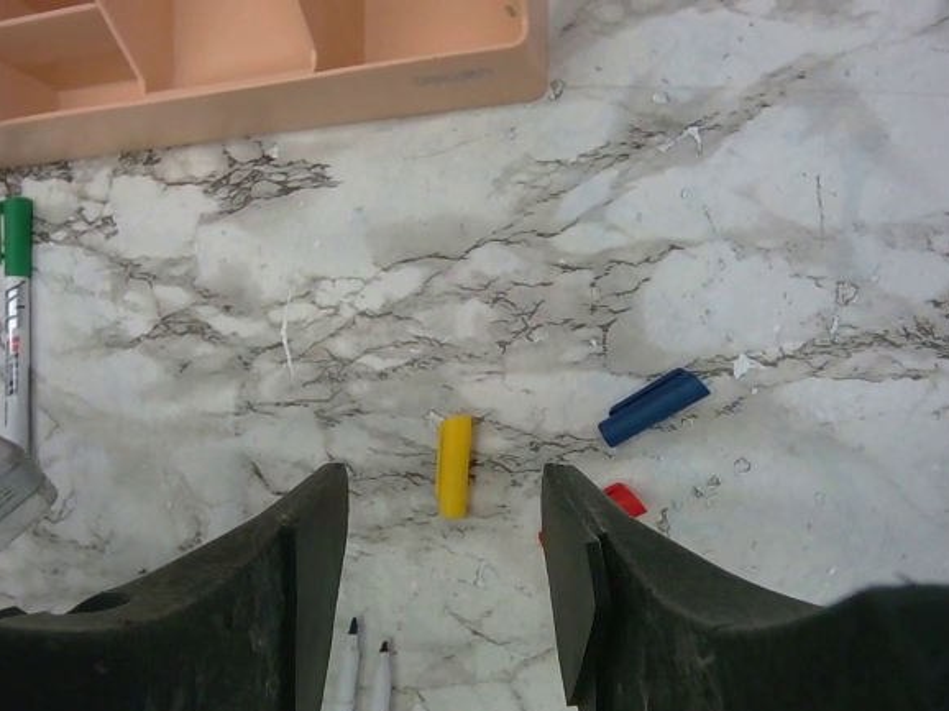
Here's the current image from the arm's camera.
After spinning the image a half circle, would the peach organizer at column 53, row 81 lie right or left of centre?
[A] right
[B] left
A
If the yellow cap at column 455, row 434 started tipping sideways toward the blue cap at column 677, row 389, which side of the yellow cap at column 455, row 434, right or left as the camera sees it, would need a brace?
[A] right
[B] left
A
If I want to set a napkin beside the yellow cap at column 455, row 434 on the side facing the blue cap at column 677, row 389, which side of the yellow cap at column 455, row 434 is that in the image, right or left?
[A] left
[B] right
B
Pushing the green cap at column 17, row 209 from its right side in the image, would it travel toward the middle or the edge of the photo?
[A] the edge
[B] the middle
A
